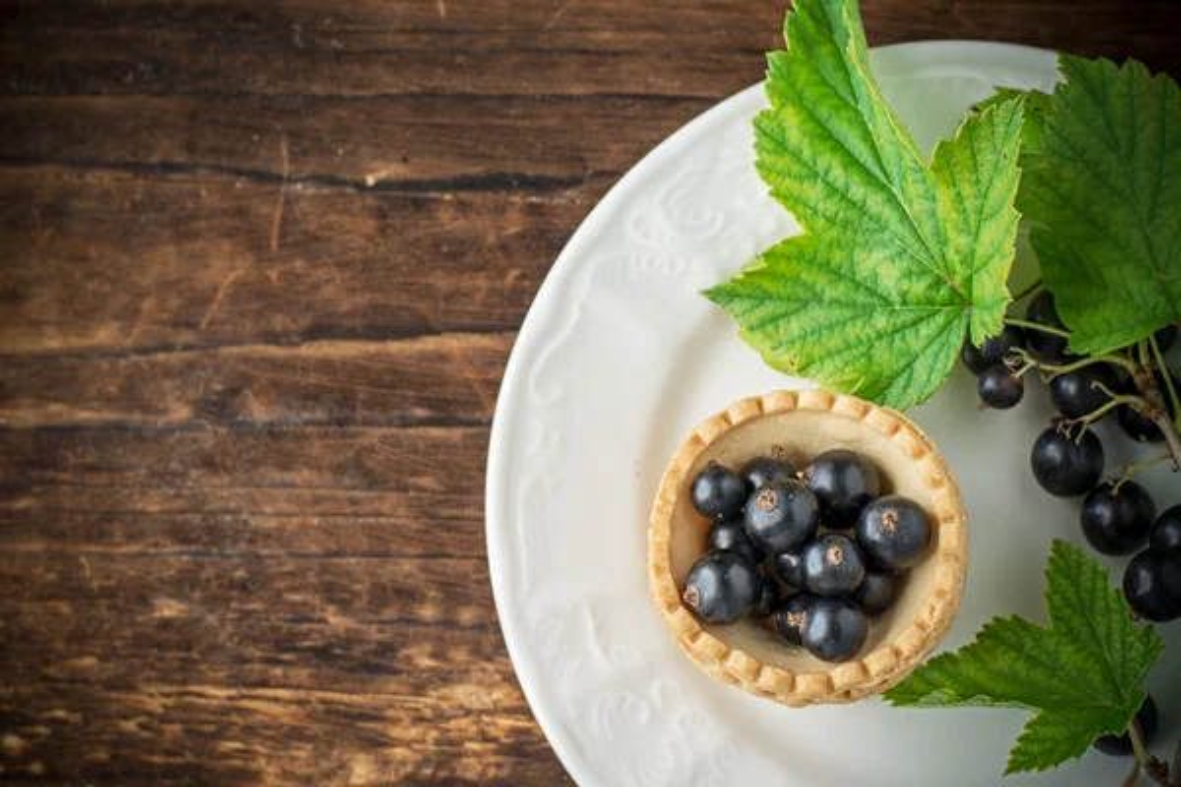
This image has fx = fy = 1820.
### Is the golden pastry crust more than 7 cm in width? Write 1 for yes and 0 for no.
0

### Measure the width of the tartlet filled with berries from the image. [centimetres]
The tartlet filled with berries is approximately 5.0 cm in width.

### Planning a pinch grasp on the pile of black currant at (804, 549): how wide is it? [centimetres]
Measured across, the pile of black currant at (804, 549) comes to 3.4 cm.

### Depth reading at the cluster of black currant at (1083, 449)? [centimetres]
The distance from the camera to the cluster of black currant at (1083, 449) comes out to 30.3 cm.

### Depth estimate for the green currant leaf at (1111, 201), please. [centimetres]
Looking through the camera, the green currant leaf at (1111, 201) is about 29.4 cm away.

